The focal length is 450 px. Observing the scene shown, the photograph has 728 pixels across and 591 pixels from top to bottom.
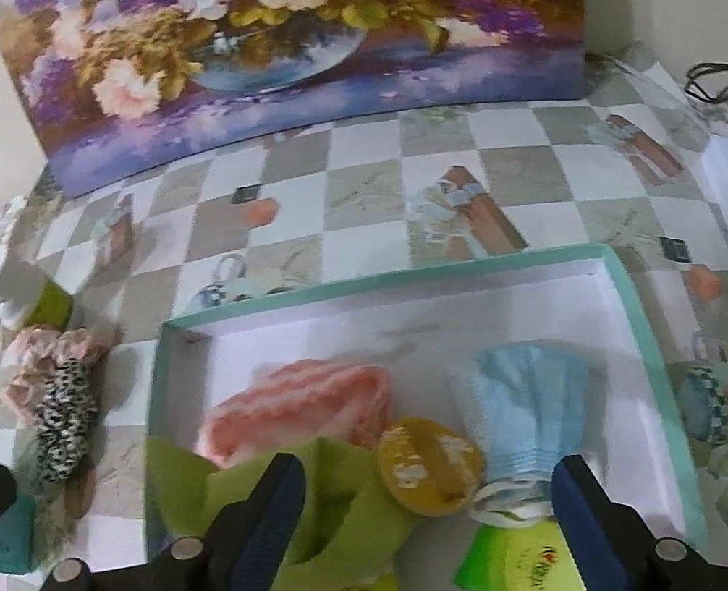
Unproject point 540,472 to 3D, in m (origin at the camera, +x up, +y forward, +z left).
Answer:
(-0.078, 0.175, -0.078)

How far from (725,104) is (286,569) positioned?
576 millimetres

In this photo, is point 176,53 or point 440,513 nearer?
point 440,513

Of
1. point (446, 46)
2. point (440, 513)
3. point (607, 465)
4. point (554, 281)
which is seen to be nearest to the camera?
point (440, 513)

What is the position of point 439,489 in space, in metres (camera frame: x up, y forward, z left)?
(-0.084, 0.178, -0.032)

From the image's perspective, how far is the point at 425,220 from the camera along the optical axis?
0.309 m

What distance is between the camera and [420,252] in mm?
297

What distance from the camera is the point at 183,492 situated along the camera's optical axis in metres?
0.143

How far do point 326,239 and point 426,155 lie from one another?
108 millimetres

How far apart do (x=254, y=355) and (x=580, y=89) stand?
36.9 centimetres

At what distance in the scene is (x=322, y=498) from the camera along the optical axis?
16.9cm

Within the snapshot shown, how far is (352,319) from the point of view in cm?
27.7

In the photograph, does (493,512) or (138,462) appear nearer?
(493,512)

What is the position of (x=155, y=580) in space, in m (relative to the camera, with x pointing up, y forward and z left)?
(-0.049, 0.062, 0.040)

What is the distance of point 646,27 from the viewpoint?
1.186ft

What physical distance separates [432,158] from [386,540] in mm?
280

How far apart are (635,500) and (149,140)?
20.31 inches

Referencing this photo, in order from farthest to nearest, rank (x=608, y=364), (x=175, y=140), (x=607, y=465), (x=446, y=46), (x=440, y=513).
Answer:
(x=175, y=140) → (x=446, y=46) → (x=608, y=364) → (x=607, y=465) → (x=440, y=513)

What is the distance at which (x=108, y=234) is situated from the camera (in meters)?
0.398

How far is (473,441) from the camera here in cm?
20.8

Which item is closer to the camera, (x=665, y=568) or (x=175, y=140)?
(x=665, y=568)

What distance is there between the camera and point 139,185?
42.8 centimetres

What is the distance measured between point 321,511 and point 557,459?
108 mm
